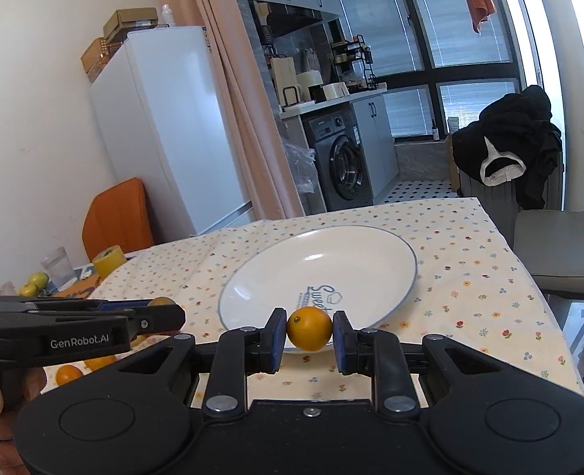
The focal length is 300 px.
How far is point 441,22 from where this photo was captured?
5.997ft

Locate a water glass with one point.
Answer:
[59,267]

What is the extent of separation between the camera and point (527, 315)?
0.20m

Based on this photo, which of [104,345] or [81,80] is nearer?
[104,345]

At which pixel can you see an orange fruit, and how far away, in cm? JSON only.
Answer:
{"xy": [309, 328], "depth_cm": 12.6}

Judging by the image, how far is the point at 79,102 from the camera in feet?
3.67

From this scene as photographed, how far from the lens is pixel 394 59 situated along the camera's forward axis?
2292 millimetres

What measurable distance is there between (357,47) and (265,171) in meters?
1.87

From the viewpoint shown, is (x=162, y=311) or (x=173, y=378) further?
(x=162, y=311)

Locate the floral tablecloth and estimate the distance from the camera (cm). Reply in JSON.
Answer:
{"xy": [486, 284], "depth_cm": 25.5}

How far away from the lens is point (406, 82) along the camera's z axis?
91.10 inches

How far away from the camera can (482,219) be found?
0.37 metres

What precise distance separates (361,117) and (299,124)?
2.474 feet

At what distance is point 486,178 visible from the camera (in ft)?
2.97

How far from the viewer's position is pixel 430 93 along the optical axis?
2.24 meters

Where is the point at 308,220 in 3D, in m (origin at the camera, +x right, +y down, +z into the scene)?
(0.028, -0.031, 0.540)

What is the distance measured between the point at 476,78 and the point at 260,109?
191.5cm

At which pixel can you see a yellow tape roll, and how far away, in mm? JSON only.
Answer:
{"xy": [109, 260], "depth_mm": 588}

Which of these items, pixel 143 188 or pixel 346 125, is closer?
pixel 143 188

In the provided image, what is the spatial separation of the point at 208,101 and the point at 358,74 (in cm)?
188.4

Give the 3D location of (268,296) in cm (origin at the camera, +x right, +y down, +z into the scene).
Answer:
(-2.8, 6.7, 34.2)
